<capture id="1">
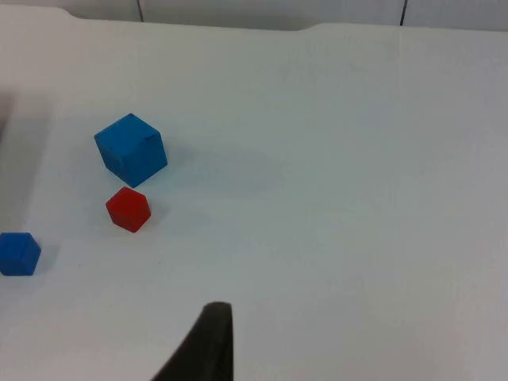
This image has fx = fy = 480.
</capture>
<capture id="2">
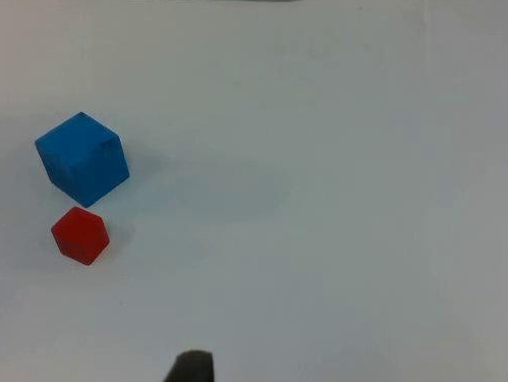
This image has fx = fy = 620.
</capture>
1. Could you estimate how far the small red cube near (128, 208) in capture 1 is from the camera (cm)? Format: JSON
{"value_cm": 46.7}
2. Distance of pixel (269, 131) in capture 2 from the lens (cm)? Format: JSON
{"value_cm": 58.1}
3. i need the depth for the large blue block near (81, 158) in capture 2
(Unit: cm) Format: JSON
{"value_cm": 48.8}
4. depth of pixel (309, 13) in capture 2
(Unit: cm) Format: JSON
{"value_cm": 71.1}
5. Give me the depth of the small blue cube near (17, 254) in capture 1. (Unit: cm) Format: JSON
{"value_cm": 43.8}
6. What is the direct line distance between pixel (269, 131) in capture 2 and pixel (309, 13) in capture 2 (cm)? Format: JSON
{"value_cm": 19.8}
